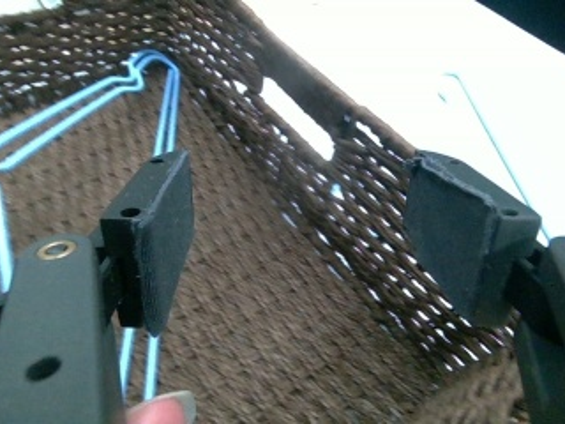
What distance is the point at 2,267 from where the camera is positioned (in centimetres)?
23.0

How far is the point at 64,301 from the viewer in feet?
0.20

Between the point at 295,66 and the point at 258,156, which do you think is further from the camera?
the point at 258,156

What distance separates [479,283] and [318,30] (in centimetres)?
46.4

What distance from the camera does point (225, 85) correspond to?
304 millimetres

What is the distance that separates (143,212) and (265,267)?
19.1 centimetres

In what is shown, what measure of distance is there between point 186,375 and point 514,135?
413mm

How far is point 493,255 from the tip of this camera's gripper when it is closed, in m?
0.05

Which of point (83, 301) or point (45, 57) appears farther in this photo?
point (45, 57)

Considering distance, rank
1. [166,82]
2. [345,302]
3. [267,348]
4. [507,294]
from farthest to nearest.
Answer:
[166,82] > [345,302] > [267,348] > [507,294]

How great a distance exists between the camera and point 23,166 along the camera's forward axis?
27.8cm

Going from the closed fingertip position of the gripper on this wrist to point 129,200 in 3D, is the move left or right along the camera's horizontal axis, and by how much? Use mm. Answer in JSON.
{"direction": "left", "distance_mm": 36}

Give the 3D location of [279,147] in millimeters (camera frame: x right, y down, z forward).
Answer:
(-2, -46, 274)

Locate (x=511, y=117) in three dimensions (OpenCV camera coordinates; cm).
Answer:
(26.3, -10.9, 44.4)

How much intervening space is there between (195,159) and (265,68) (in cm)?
9.7

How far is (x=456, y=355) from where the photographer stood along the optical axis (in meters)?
0.22

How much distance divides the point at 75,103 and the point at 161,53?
0.10 metres

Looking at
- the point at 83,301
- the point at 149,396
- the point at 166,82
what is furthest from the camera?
the point at 166,82

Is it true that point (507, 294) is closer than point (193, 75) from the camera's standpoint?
Yes

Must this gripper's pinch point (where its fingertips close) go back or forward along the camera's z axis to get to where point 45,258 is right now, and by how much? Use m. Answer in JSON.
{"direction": "back", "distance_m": 0.036}

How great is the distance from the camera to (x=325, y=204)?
255 millimetres

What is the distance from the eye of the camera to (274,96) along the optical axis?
283 millimetres

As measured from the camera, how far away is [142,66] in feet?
1.07

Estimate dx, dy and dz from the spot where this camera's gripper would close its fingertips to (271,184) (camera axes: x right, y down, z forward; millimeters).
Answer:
(-12, -17, 200)

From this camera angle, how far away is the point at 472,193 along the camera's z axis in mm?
87

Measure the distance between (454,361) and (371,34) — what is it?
42.1cm

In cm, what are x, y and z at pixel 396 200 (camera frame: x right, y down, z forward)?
(6.4, -0.6, 21.6)
